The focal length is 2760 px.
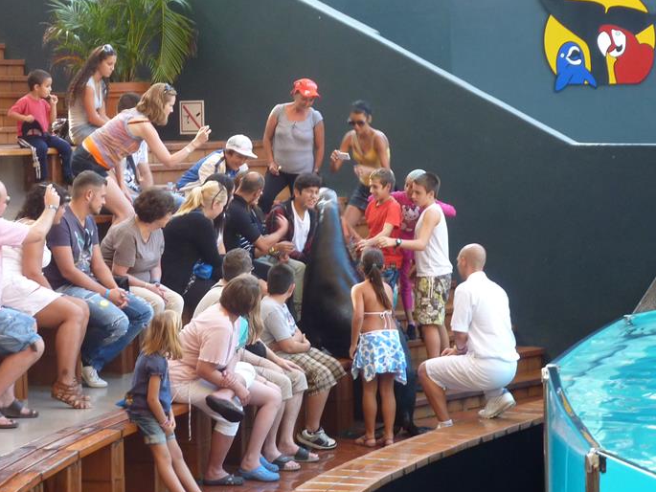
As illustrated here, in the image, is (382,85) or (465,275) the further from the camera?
(382,85)

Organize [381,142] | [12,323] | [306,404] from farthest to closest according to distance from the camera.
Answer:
1. [381,142]
2. [306,404]
3. [12,323]

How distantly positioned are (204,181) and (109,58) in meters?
1.82

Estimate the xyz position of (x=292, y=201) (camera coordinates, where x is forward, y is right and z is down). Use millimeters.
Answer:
(19281, -248, -311)

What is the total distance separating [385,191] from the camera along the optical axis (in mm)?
19718

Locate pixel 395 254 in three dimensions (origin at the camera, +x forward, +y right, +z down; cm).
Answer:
(1987, 49, 6)

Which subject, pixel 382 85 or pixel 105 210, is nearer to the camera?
pixel 105 210

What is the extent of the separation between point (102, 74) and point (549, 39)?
26.8ft

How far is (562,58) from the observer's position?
27637 mm

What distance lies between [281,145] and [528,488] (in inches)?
170

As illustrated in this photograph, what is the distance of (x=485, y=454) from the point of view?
1766 centimetres

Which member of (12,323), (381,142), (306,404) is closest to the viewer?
(12,323)

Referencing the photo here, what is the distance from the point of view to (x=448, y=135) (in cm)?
2323

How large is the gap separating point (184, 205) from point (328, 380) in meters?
1.44

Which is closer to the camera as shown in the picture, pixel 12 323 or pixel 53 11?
pixel 12 323

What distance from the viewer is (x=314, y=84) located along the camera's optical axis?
21.6 metres

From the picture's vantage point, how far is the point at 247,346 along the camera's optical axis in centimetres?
1656

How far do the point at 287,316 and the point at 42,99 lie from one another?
13.3 feet

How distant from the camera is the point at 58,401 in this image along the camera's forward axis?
15650 mm

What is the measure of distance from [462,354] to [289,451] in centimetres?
193

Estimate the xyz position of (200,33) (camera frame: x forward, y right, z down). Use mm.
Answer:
(25093, -1159, -1929)

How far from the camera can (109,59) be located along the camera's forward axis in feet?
67.0

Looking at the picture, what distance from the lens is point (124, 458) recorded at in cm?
1510
